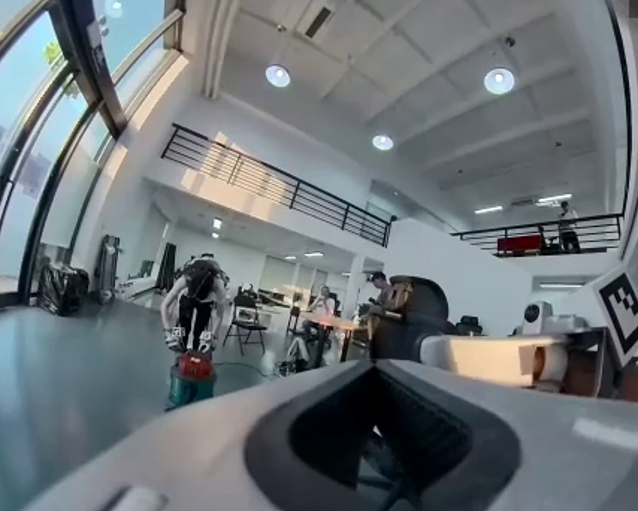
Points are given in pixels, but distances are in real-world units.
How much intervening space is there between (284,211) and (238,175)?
52.15 inches

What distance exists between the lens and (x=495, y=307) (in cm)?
317.3

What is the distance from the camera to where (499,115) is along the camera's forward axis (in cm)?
378.3

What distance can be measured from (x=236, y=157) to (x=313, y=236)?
2.553 m

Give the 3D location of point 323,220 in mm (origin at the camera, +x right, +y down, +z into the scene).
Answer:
(101, -892, 5722)

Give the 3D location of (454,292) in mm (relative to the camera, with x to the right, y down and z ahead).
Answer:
(2678, 767, 3930)

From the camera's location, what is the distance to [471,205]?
24.088 feet

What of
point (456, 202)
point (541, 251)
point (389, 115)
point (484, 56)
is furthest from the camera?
point (456, 202)

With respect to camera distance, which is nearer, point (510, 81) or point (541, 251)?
point (510, 81)

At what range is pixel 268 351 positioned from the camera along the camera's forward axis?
3.485 meters

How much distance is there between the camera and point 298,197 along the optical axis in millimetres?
5494

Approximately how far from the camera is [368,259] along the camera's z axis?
245.32 inches

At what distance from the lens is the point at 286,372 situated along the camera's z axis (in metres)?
2.652

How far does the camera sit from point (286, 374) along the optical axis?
262.9 centimetres

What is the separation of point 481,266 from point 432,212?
163.27 inches

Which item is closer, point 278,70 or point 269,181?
point 278,70

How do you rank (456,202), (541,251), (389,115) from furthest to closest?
(456,202)
(389,115)
(541,251)

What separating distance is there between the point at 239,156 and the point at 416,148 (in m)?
5.048

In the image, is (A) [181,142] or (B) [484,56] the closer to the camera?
(B) [484,56]

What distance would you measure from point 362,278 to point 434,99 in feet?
16.015

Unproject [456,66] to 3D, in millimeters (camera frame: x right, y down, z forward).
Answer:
(2704, -4106, 3307)

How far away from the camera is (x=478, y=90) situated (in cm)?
353.6

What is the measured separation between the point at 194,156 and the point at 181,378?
469.3 centimetres
